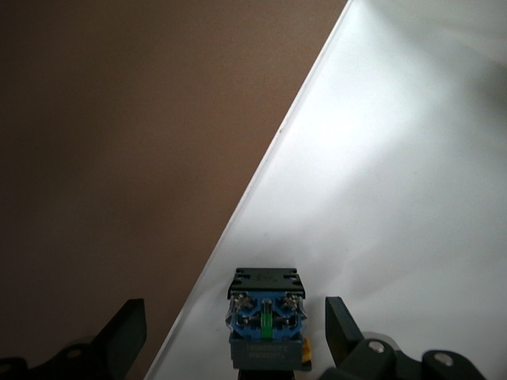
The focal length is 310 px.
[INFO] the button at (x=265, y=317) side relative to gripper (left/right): right
